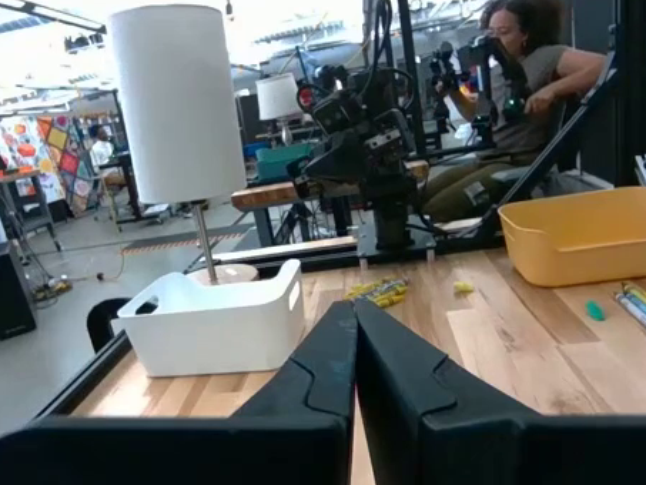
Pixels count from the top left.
| lens-to-pixel (0, 431) distance | 2.1 m |
| lens-to-pixel (248, 208) distance | 1.9 m |
| lens-to-pixel (109, 117) distance | 5.1 m |
| lens-to-pixel (305, 34) distance | 4.6 m |
| lens-to-pixel (64, 23) distance | 4.7 m |
| lens-to-pixel (63, 206) distance | 5.1 m |
| pixel (23, 280) camera distance | 3.3 m |
| spatial distance pixel (109, 117) to pixel (23, 280) | 2.5 m |
